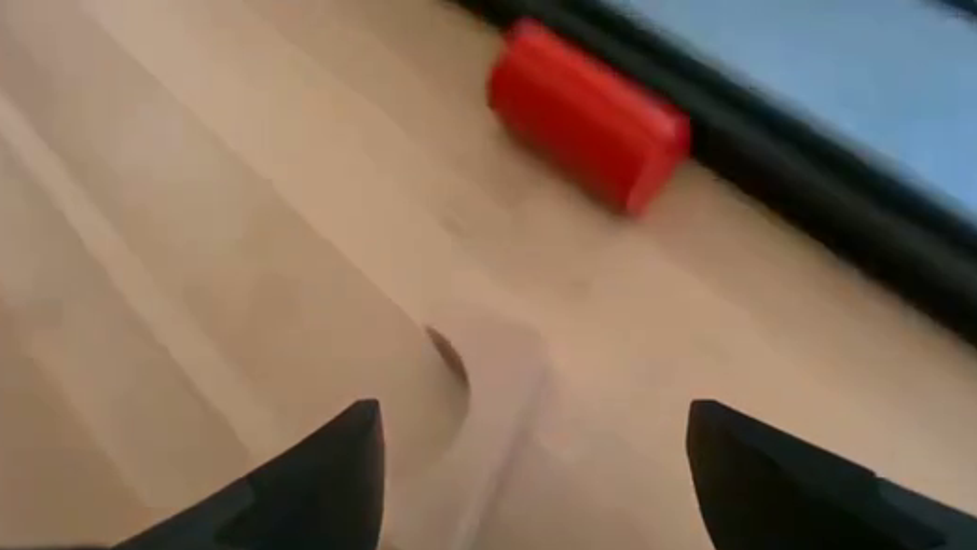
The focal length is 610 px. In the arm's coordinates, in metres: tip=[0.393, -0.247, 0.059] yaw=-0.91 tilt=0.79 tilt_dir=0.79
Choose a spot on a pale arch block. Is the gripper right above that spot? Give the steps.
Pale arch block: at (480, 439)
Spot straight below the gripper: (545, 494)
Gap right in the image ~ -0.018 m
Gap up in the image ~ 0.015 m
Image right, in the arm's axes = (cos(yaw), sin(yaw)) = (cos(-0.91), sin(-0.91)) = (0.614, -0.790)
Image up, in the arm's axes = (-sin(yaw), cos(yaw)) = (0.790, 0.614)
Move = gap right * image right + gap up * image up = -0.018 * (0.614, -0.790) + 0.015 * (0.790, 0.614) = (0.001, 0.023) m
New position = tip + move = (0.393, -0.247) + (0.001, 0.023) = (0.394, -0.224) m
Length of the move = sqrt(0.001**2 + 0.023**2) = 0.023 m
Lined up (within 0.02 m)? 0.023 >= 0.02, so no
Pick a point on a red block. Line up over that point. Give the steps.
Red block: at (588, 112)
Spot straight below the gripper: (545, 494)
Gap right in the image ~ 0.017 m
Gap up in the image ~ 0.103 m
Image right, in the arm's axes = (cos(yaw), sin(yaw)) = (cos(-0.91), sin(-0.91)) = (0.614, -0.790)
Image up, in the arm's axes = (-sin(yaw), cos(yaw)) = (0.790, 0.614)
Move = gap right * image right + gap up * image up = 0.017 * (0.614, -0.790) + 0.103 * (0.790, 0.614) = (0.092, 0.050) m
New position = tip + move = (0.393, -0.247) + (0.092, 0.050) = (0.485, -0.197) m
Length of the move = sqrt(0.092**2 + 0.050**2) = 0.105 m
Lined up before moving (within 0.02 m)? 0.105 >= 0.02, so no
